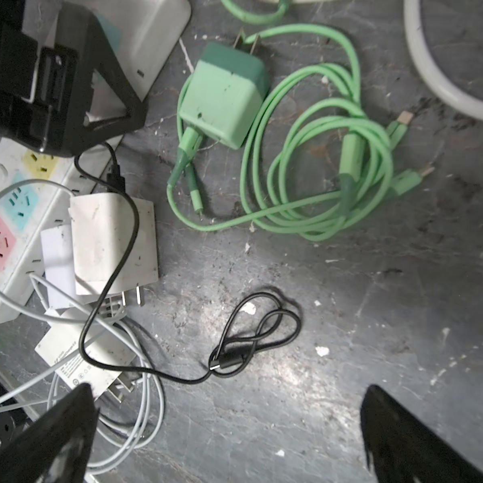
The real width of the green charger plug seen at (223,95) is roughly four centimetres.
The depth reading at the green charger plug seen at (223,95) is fifteen centimetres.
